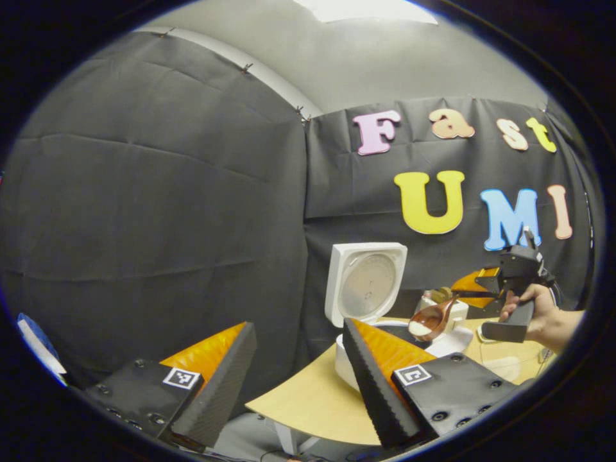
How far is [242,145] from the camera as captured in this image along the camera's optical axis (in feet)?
2.580

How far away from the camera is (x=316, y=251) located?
1139mm

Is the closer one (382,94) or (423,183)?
(423,183)

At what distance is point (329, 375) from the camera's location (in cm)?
43.5

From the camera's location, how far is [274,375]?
84.8cm

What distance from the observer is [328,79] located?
1942 millimetres

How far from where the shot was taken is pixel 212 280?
63.9cm

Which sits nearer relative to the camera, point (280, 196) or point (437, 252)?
point (437, 252)

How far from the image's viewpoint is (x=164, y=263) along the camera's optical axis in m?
0.481

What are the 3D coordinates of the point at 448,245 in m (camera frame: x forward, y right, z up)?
(0.780, 0.651, -0.073)

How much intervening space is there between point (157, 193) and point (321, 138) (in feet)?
3.632

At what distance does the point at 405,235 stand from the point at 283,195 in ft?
2.150

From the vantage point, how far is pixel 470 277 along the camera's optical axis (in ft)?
1.087

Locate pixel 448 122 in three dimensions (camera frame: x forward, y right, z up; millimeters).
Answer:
(780, 794, 680)

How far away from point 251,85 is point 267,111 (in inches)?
8.38

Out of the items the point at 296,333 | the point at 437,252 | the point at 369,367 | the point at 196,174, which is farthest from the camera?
the point at 296,333

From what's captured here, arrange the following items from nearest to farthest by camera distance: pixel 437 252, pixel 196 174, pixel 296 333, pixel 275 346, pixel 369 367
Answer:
pixel 369 367 < pixel 196 174 < pixel 437 252 < pixel 275 346 < pixel 296 333

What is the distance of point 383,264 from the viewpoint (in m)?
0.546

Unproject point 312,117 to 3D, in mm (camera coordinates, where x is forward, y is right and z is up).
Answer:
(1368, 44, 1007)

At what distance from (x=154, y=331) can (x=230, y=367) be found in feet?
1.915

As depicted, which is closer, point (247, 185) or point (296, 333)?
point (247, 185)

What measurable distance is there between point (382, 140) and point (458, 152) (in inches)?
17.47

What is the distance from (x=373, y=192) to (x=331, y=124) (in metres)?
0.662
